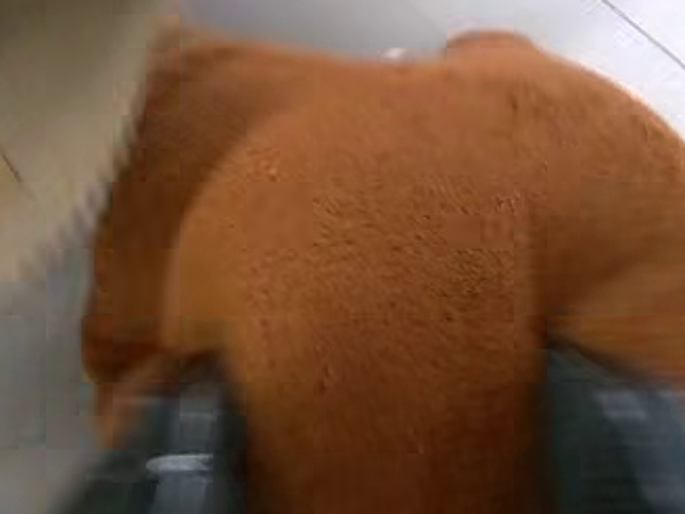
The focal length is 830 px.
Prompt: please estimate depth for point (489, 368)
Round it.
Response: 9 centimeters

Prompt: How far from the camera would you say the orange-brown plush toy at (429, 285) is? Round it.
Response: 9 centimeters

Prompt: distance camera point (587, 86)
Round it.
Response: 11 centimeters

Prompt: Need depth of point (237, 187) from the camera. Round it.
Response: 9 centimeters

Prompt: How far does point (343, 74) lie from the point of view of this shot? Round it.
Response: 11 centimeters

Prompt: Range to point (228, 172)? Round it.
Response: 10 centimeters

